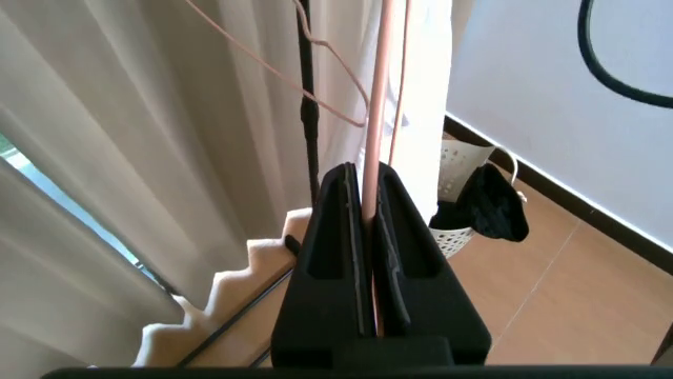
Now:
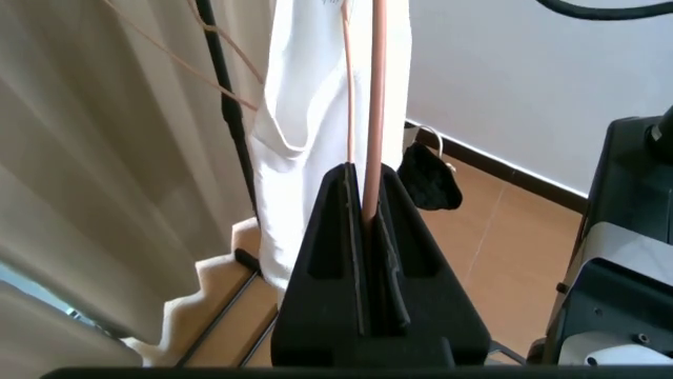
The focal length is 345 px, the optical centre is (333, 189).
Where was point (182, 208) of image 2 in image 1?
[245, 190]
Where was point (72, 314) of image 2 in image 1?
[136, 264]
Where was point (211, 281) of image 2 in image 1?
[260, 261]
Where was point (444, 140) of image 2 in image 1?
[520, 165]
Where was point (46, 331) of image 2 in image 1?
[116, 279]
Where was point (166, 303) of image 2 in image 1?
[217, 274]
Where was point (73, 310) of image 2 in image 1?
[137, 261]
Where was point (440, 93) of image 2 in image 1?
[524, 113]
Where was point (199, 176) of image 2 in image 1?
[266, 162]
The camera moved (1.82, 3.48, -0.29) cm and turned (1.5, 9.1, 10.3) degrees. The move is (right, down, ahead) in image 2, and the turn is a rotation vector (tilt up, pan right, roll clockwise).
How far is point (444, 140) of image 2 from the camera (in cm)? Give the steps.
In image 1: (520, 165)
Lens distortion: small
Corrected for the turn = (520, 165) rotated by (-1.5, -9.1, -10.3) degrees = (448, 149)
Parallax in y = 149 - 140 = 9 px, too small to triangulate
Depth by eye ≈ 164.4 cm
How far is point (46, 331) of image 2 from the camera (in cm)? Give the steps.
In image 1: (116, 279)
Lens distortion: small
Corrected for the turn = (116, 279) rotated by (-1.5, -9.1, -10.3) degrees = (52, 348)
Parallax in y = 348 - 331 = 17 px
Pixels from centre = 348 - 189 = 159 px
Depth = (focal length · move down - pixels from centre · move ahead) / parallax = (345 · 3.48 - 159 · (-0.29)) / 17 = (1200.6 - (-46.11)) / 17 = 1246.71 / 17 = 73.3 cm
